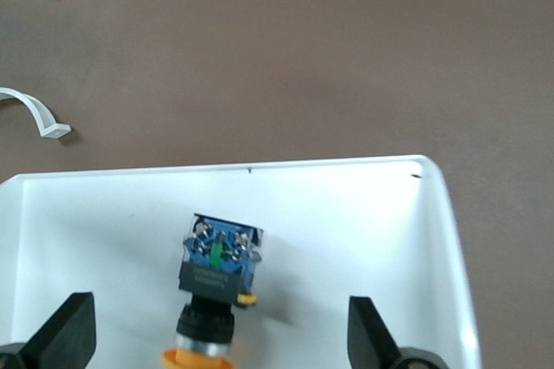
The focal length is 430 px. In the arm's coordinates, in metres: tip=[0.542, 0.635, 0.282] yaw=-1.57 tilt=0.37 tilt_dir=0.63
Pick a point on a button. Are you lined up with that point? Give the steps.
Button: at (217, 268)
Going straight down, the gripper lands at: (265, 280)
Gap right in the image: about -0.018 m
Gap up in the image: about 0.009 m
Image right, in the arm's axes = (cos(yaw), sin(yaw)) = (cos(-1.57), sin(-1.57)) = (0.001, -1.000)
Image up, in the arm's axes = (-sin(yaw), cos(yaw)) = (1.000, 0.001)
Move = gap right * image right + gap up * image up = -0.018 * (0.001, -1.000) + 0.009 * (1.000, 0.001) = (0.009, 0.018) m
New position = tip + move = (0.542, 0.635) + (0.009, 0.018) = (0.551, 0.653) m
Distance to move = sqrt(0.009^2 + 0.018^2) = 0.02012 m
Lined up (within 0.02 m)? 0.02012 >= 0.02, so no
